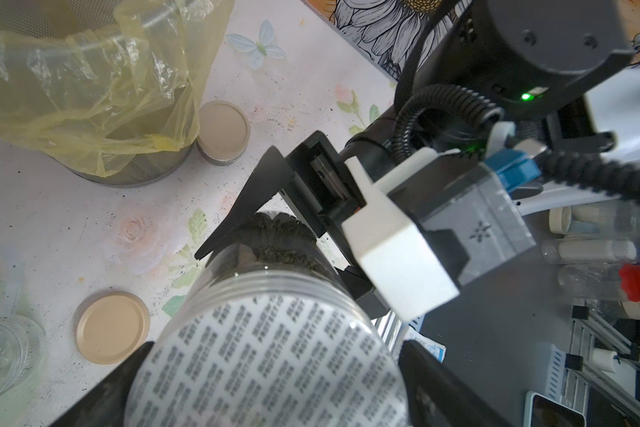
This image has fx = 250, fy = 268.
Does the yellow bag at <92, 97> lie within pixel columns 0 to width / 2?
Yes.
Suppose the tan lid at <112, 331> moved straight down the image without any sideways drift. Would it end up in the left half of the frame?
Yes.
